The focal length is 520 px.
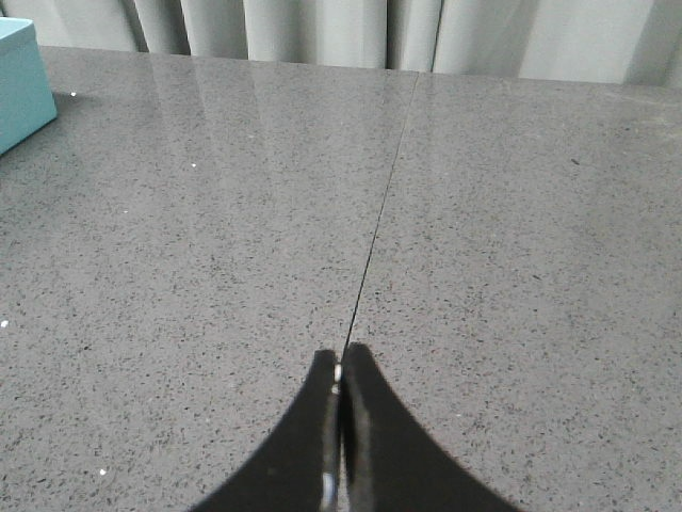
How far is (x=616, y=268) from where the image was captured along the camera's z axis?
15.28 inches

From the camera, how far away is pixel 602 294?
1.206 feet

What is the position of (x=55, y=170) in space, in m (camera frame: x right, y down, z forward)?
(-0.269, -0.070, 0.505)

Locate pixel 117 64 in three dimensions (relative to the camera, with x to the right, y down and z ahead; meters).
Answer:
(-0.292, -0.237, 0.702)

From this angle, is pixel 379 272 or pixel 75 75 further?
pixel 75 75

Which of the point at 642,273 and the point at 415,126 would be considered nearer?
the point at 642,273

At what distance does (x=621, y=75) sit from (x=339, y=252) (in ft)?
1.464

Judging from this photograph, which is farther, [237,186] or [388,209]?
[237,186]

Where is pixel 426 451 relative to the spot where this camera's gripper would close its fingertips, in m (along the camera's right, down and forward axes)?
(0.009, -0.003, -0.043)

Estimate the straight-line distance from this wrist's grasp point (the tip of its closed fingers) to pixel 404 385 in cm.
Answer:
20.8

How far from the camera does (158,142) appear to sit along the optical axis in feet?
1.780

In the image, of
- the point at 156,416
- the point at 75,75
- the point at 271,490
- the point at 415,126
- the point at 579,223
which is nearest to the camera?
the point at 271,490

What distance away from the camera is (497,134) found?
541 millimetres

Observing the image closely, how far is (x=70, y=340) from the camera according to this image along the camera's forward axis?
0.346 metres

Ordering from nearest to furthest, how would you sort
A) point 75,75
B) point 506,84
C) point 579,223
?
point 579,223 → point 506,84 → point 75,75

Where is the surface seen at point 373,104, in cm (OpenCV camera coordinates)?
(4.1, -16.0, 60.2)

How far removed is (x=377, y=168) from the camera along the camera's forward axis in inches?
19.66

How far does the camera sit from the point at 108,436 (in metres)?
0.293

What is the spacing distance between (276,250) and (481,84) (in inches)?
14.52

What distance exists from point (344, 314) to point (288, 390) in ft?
0.228

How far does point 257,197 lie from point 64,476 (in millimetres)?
259

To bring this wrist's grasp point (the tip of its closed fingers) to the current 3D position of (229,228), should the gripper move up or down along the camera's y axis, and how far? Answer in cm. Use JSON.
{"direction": "up", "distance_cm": 4.4}

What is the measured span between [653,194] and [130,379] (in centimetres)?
43.8

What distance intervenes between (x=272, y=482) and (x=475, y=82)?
63.9 centimetres

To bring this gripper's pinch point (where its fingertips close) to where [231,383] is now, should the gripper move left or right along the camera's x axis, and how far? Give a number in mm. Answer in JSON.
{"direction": "left", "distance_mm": 67}

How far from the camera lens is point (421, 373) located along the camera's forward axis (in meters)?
0.321

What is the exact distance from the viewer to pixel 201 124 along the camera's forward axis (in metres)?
0.572
